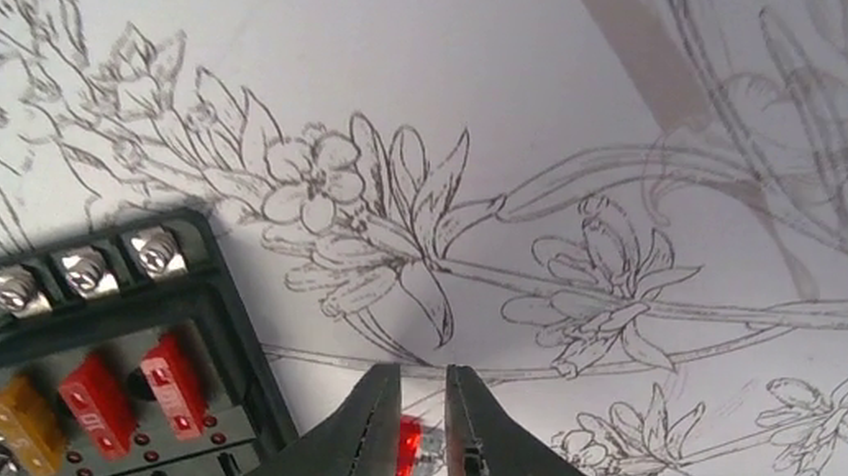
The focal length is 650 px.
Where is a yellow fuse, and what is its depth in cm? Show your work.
Position in the image: (20, 414)
Endpoints: (1, 391), (59, 467)
Size in the image = √((59 - 1)² + (467 - 391)²) = 96 px
Actual size ≈ 1.9 cm
Distance from the camera = focal length · actual size / size in the image = 650 · 1.9 / 96 = 12.9 cm
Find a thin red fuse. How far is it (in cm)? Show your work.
Position in the image: (169, 373)
Endpoints: (156, 347), (200, 435)
Size in the image = √((200 - 156)² + (435 - 347)²) = 98 px
Actual size ≈ 1.9 cm
Distance from the camera = focal length · actual size / size in the image = 650 · 1.9 / 98 = 12.6 cm
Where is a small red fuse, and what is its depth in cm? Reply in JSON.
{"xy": [95, 401], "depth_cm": 12.0}
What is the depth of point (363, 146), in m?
0.133
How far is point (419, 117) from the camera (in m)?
0.132
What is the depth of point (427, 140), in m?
0.134
